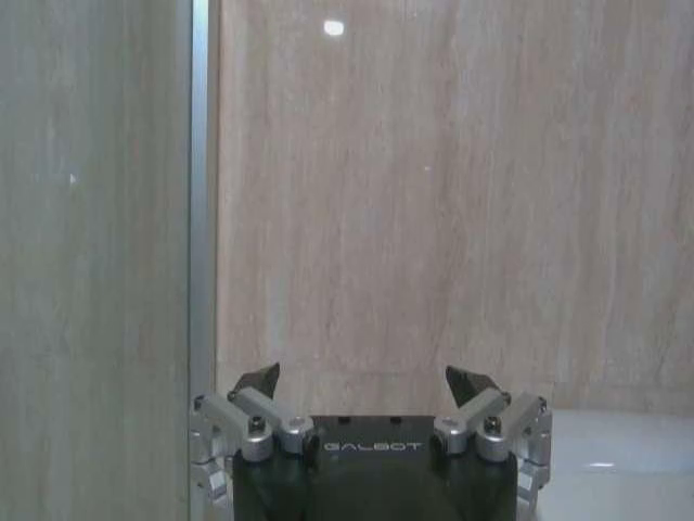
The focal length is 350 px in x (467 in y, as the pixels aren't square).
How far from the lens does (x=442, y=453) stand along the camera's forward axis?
12.6 cm

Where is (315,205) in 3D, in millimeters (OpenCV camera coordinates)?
(-59, -75, 565)

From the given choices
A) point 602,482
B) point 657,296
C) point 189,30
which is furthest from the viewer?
point 657,296

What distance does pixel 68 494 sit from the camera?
54.8cm

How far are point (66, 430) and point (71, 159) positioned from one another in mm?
318

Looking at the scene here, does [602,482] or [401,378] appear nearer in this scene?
[602,482]

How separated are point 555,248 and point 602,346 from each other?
156mm

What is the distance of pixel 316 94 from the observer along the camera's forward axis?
0.560 meters

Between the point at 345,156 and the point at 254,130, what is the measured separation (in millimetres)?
150

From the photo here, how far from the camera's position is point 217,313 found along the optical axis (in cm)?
56.7

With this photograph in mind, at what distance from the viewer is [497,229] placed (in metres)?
0.574

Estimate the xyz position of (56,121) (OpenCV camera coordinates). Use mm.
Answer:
(-450, -168, 528)

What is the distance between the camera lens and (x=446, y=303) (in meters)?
0.578

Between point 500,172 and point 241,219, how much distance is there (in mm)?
427

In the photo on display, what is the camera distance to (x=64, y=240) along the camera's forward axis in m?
0.534

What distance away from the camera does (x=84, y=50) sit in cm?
52.7

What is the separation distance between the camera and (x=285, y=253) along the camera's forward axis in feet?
1.861

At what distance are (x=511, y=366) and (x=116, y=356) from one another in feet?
2.100

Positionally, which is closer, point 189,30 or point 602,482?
point 602,482

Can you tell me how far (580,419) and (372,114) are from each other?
1.514 ft

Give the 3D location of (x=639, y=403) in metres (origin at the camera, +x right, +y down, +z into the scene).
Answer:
(0.501, 0.177, 0.603)

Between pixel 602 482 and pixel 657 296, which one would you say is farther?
pixel 657 296

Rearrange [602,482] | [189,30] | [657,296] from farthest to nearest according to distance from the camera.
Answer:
[657,296] → [189,30] → [602,482]
